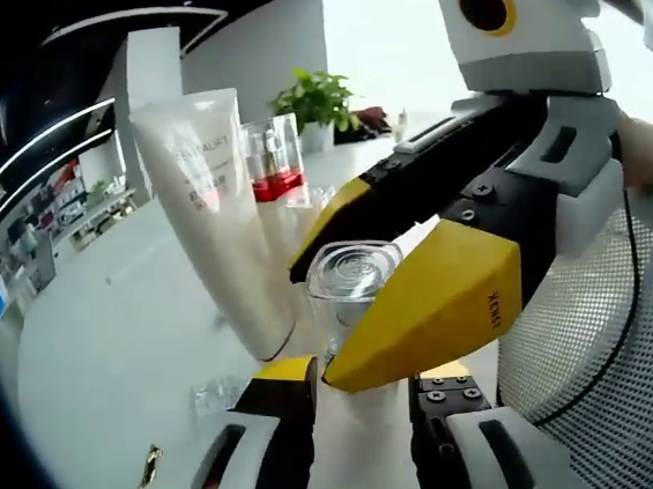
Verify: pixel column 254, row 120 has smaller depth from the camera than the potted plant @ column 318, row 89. No.
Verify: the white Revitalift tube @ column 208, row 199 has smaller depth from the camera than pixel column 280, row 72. Yes.
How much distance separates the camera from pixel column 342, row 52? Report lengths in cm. 175.7 cm.
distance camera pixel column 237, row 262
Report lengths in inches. 4.5 in.
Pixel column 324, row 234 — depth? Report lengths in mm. 88 mm.
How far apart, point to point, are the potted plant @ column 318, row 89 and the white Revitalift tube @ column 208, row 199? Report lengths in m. 0.919 m.
